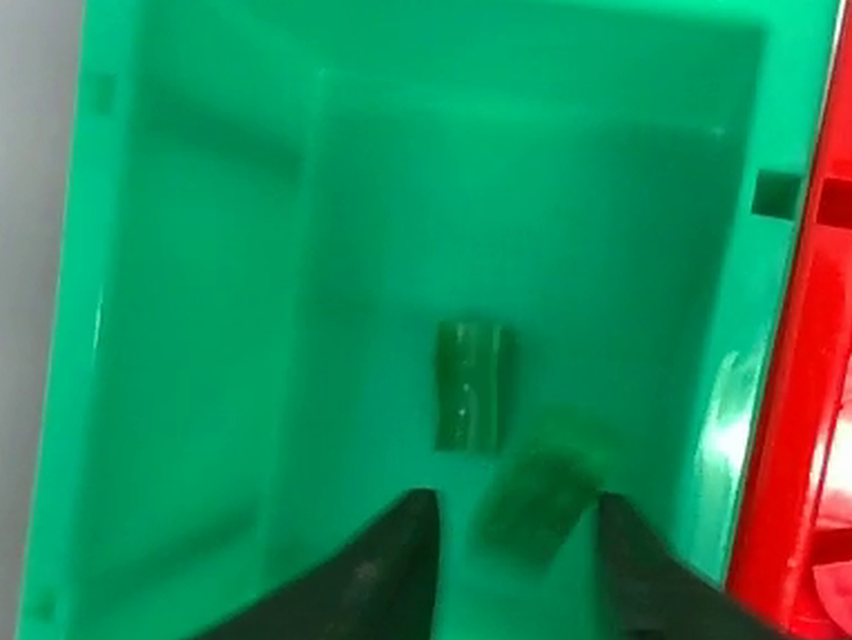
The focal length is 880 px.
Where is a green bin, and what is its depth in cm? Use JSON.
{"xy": [371, 128], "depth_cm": 21.3}
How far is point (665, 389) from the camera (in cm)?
21.0
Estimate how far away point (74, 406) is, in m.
0.15
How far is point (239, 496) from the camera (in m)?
0.21
